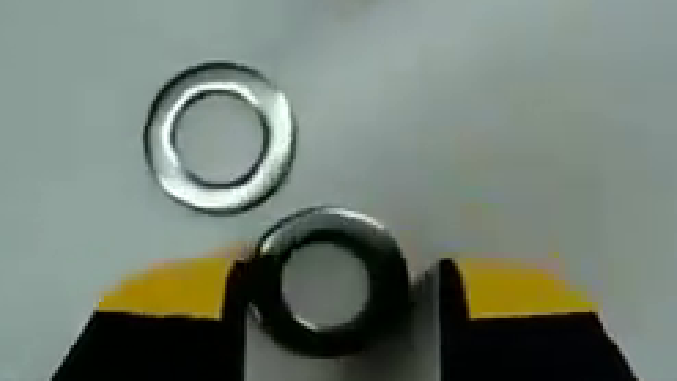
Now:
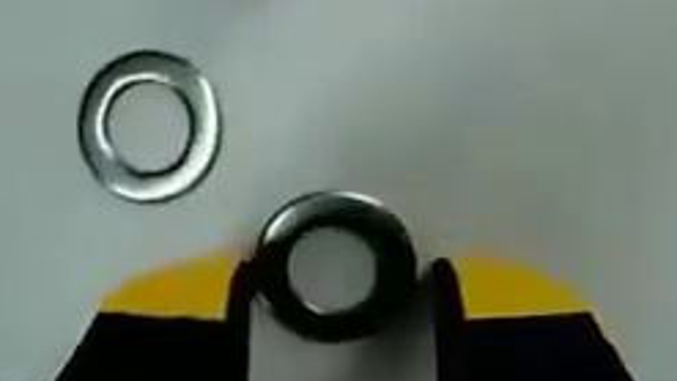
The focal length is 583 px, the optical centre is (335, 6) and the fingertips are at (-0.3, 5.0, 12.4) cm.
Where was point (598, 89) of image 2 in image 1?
[644, 150]
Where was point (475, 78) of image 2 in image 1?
[538, 127]
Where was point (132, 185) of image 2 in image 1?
[195, 192]
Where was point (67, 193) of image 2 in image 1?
[120, 194]
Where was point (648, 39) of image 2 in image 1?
out of view
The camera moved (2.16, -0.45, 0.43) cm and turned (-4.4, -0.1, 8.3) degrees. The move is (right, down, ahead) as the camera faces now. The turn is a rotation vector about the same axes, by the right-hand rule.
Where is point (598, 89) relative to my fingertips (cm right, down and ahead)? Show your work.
Same point in image 1: (644, 150)
Lens distortion: too large to triangulate
Depth by eye ~ 13.4 cm
Right of the camera ~ 6.6 cm
Down from the camera ~ 2.0 cm
Offset = (right, down, depth) - fingertips = (6.6, 2.0, 13.4) - (-0.3, 5.0, 12.4) = (6.9, -3.0, 1.0) cm
Would the fingertips close on that exact spot? no
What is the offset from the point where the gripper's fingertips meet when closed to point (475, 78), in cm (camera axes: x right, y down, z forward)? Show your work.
Same point in image 1: (538, 127)
Lens distortion: too large to triangulate
Depth by eye ~ 13.5 cm
Right of the camera = (x - centre x) * depth / focal length = (475 - 335) * 13.5 / 583 = 3.2 cm
Down from the camera = (y - centre y) * depth / focal length = (78 - 6) * 13.5 / 583 = 1.7 cm
Offset = (right, down, depth) - fingertips = (3.2, 1.7, 13.5) - (-0.3, 5.0, 12.4) = (3.5, -3.3, 1.1) cm
Would the fingertips close on that exact spot? no
